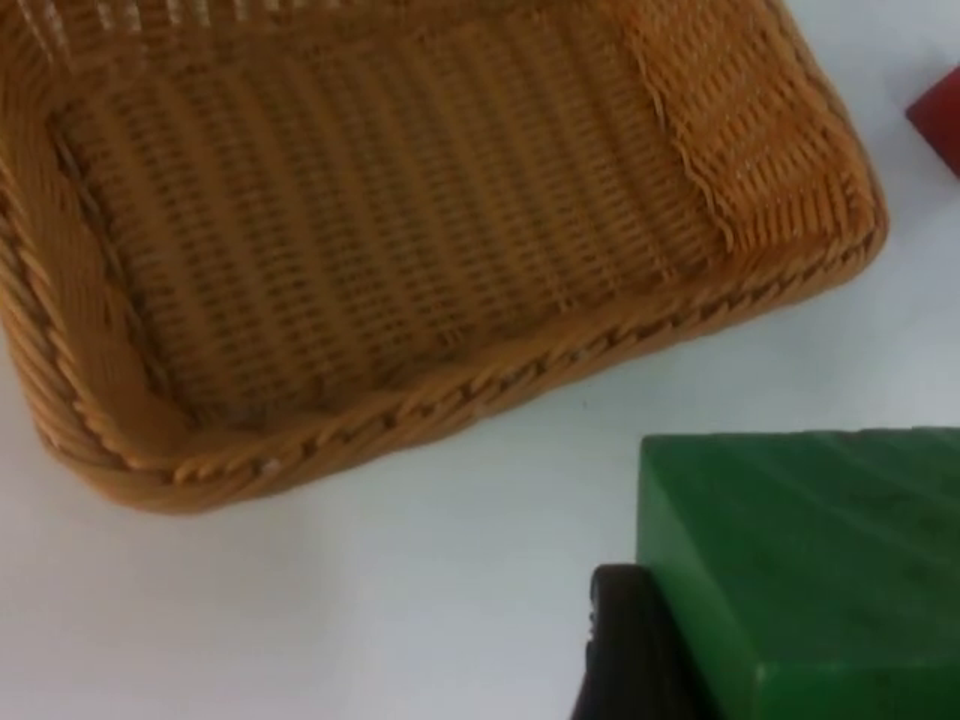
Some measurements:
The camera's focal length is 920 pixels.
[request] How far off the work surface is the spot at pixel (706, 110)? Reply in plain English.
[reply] It's 2.6 centimetres up.
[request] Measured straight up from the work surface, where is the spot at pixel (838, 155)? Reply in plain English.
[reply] Its height is 6.2 centimetres.
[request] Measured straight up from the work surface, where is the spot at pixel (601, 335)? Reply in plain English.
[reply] It's 6.3 centimetres up.
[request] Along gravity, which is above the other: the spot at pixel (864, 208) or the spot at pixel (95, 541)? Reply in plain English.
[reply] The spot at pixel (864, 208) is higher.
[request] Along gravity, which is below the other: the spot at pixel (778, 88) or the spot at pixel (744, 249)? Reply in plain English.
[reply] It's the spot at pixel (744, 249).
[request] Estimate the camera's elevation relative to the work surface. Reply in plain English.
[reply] The camera is at 30.7 centimetres.
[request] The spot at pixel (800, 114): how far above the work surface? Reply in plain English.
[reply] Its height is 5.7 centimetres.
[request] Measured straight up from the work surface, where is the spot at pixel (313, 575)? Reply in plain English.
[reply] Its height is 0.0 centimetres.
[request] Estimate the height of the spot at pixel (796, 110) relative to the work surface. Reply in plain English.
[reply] It's 5.6 centimetres up.
